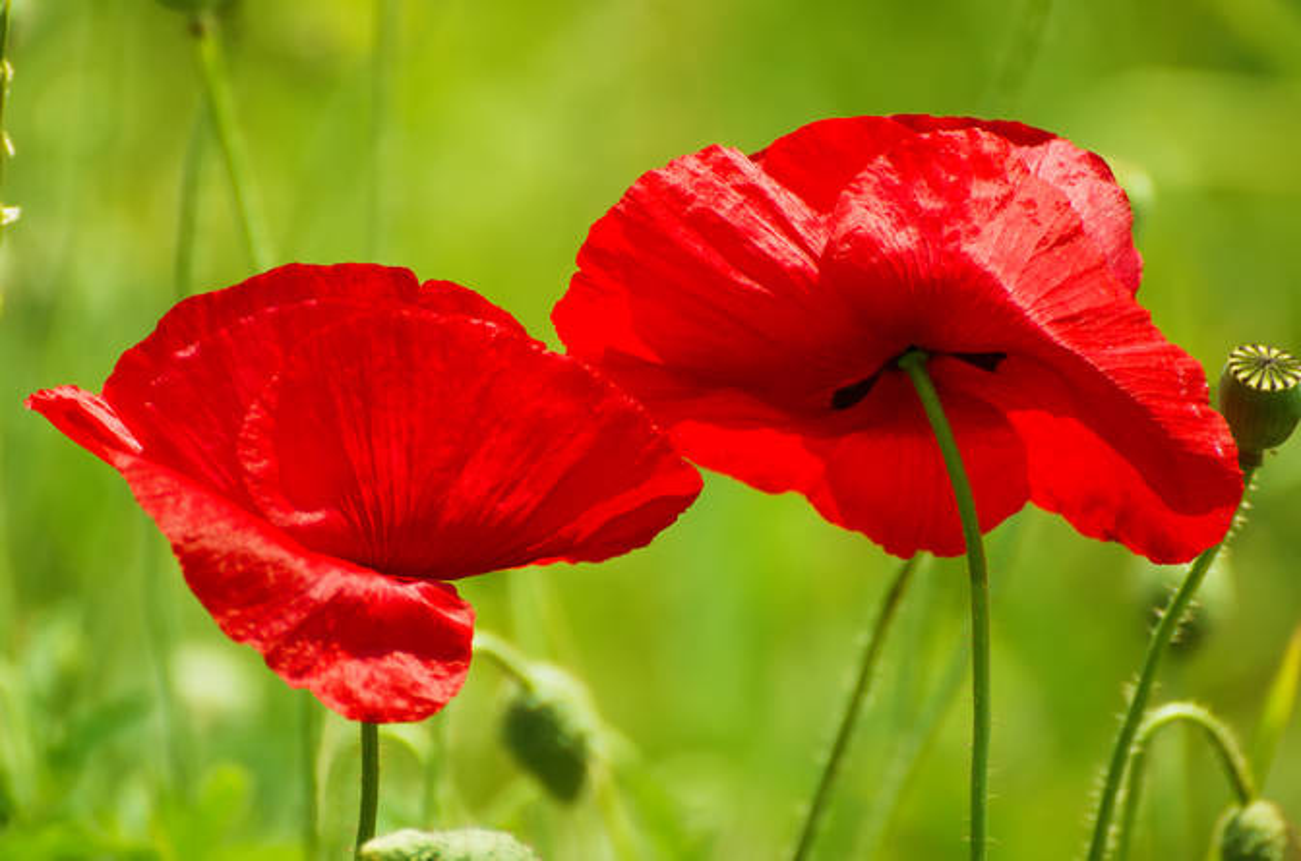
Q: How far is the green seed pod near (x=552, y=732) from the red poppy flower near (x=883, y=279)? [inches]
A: 4.3
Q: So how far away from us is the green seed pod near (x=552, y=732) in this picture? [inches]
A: 16.2
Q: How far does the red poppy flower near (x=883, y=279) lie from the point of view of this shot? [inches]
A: 13.0
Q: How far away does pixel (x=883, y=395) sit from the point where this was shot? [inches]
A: 14.0
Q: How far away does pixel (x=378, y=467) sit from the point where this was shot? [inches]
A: 12.5
